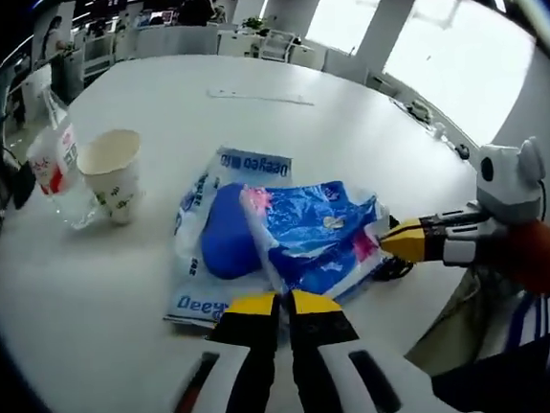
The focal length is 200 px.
- What's the depth to the paper cup at (x=113, y=173), in centimetres? Tell me briefly.
- 12.1 cm.
- Please tell me the depth of the thin strip at (x=259, y=96) as seen from the camera. Measure in centimetres. Tell me briefly.
- The camera is 45.9 cm from the thin strip at (x=259, y=96).
- I need to know which is nearer the camera, the crumpled blue plastic bag at (x=307, y=229) or the white table at (x=288, y=80). Tell me briefly.
- The crumpled blue plastic bag is nearer the lens.
